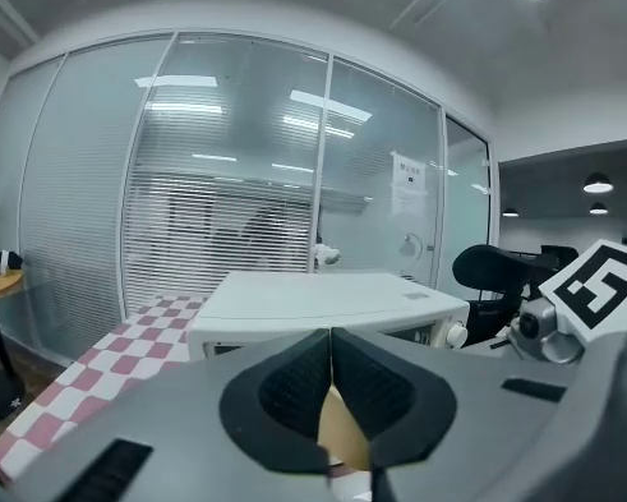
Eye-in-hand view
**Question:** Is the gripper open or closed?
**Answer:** Closed, or nearly so

**Question:** Looking at this photo, what's the depth of pixel [387, 394] in millimetres? Leave out the unit.
**Answer:** 67

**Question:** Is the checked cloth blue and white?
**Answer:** No, it's a pinkish-red and white check.

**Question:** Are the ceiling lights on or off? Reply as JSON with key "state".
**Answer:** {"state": "on"}

